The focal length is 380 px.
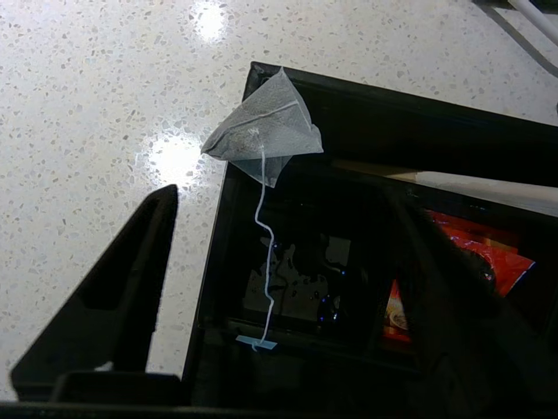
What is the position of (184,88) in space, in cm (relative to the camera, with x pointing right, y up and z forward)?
(-6.5, 8.3, 25.2)

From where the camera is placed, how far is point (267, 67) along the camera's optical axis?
16.0 centimetres

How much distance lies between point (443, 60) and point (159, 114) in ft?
0.672

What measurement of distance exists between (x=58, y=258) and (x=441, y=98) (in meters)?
0.281

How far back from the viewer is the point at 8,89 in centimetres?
24.1

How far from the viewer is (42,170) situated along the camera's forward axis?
23.5cm

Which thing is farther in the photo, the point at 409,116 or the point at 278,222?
the point at 278,222

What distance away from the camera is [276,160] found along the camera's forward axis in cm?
15.0

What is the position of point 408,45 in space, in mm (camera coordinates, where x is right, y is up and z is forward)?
(93, 118, 276)

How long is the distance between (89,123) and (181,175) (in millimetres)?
72

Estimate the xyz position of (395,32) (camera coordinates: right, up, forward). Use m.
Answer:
(0.083, 0.127, 0.276)

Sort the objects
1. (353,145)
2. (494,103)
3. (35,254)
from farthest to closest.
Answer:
(494,103)
(35,254)
(353,145)

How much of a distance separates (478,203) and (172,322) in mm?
179

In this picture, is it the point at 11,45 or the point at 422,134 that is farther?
the point at 11,45

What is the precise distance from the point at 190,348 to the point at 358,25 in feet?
0.807

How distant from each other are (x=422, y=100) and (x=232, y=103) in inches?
5.08

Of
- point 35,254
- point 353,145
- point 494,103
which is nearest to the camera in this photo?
point 353,145

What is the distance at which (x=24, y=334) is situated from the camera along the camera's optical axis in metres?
0.220

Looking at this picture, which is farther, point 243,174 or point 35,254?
point 35,254

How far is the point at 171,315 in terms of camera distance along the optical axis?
0.228 m

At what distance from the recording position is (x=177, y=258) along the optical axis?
0.772 ft

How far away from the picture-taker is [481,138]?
0.176m

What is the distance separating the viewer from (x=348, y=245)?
0.771 ft
